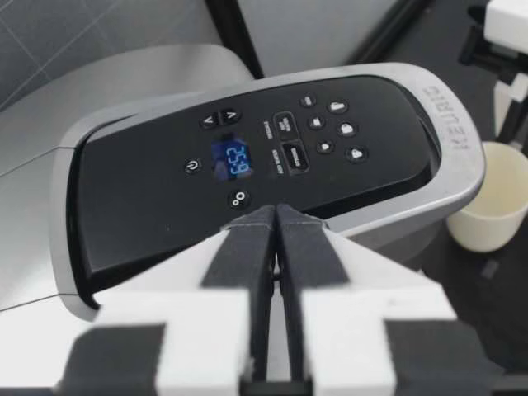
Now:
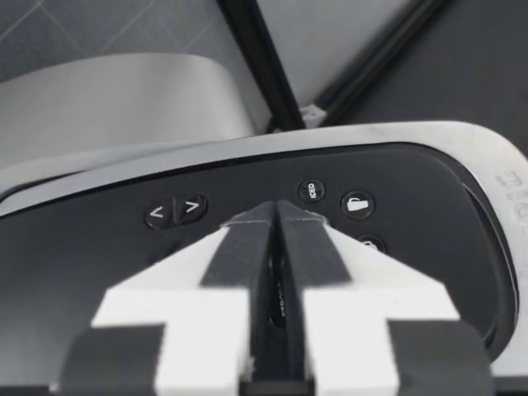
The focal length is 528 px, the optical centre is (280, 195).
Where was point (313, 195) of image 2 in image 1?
[309, 103]
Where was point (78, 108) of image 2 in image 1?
[141, 76]
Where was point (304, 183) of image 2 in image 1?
[302, 97]
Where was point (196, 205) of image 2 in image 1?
[234, 113]
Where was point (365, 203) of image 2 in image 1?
[342, 105]
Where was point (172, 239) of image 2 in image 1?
[219, 134]
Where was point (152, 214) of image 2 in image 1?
[205, 121]
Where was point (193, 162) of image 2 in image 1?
[228, 94]
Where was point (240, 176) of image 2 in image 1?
[261, 98]
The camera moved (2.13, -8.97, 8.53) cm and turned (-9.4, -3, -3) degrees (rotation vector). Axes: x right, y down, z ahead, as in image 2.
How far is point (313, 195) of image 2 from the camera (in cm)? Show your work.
Match in image 1: (309, 103)
Lens distortion: small
Without the rotation = (309, 103) rotated by (9.4, 3, 3) degrees = (346, 12)
Disparity in y = 12 - 195 = -183 px
Pixels from centre = 12 - 195 = -183 px
Depth = (focal length * move down - pixels from centre * move ahead) / disparity = (528 * (-8.97) - (-183) * 8.53) / (-183) = (-4736.16 - (-1560.99)) / (-183) = -3175.17 / (-183) = 17.4 cm
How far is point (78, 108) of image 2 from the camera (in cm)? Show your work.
Match in image 1: (141, 76)
Lens distortion: small
Without the rotation = (141, 76) rotated by (9.4, 3, 3) degrees = (173, -24)
Disparity in y = -24 - 108 = -132 px
Pixels from centre = -24 - 195 = -219 px
Depth = (focal length * move down - pixels from centre * move ahead) / disparity = (528 * (-8.97) - (-219) * 8.53) / (-132) = (-4736.16 - (-1868.07)) / (-132) = -2868.09 / (-132) = 21.7 cm
